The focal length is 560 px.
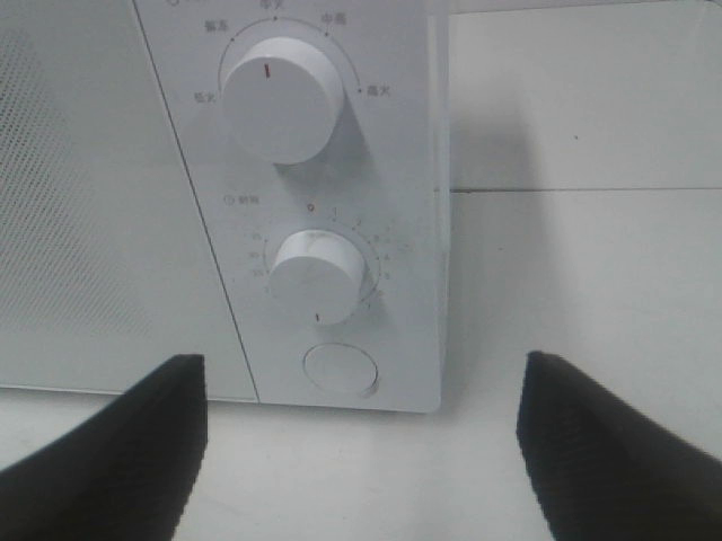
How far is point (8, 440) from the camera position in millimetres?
315

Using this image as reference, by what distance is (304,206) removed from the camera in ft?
0.722

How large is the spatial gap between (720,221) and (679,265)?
7.4 centimetres

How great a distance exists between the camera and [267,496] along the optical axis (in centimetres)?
27.4

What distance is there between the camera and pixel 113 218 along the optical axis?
9.51 inches

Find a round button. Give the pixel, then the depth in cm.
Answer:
(340, 369), 27.4 cm

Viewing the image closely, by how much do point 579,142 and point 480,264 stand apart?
0.736 ft

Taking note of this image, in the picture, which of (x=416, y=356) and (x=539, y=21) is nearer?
(x=416, y=356)

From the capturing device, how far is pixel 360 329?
25.6 cm

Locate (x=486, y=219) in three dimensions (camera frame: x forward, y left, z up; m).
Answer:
(0.464, -0.104, 0.024)

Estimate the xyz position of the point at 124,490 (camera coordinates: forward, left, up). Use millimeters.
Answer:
(83, 34, -35)

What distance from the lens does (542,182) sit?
505 millimetres

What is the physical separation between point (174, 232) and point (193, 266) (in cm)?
1.8

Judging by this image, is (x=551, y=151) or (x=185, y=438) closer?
(x=185, y=438)

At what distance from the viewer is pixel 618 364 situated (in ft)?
1.067

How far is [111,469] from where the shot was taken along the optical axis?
3.07 inches

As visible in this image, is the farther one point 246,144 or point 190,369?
point 246,144

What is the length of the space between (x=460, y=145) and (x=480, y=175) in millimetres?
65
